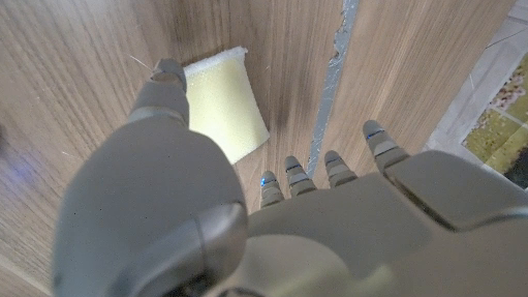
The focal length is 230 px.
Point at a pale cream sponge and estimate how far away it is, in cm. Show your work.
Location: (225, 117)
Edge pixels: (209, 57), (237, 160)
Size in pixels = sqrt((237 - 209)^2 + (160 - 57)^2) = 107 px
Actual size ≈ 10.8 cm
Distance = focal length * actual size / size in pixels = 230 * 10.8 / 107 = 23.2 cm
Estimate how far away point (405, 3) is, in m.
0.231
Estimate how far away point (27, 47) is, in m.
0.141
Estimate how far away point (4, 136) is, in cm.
16.5
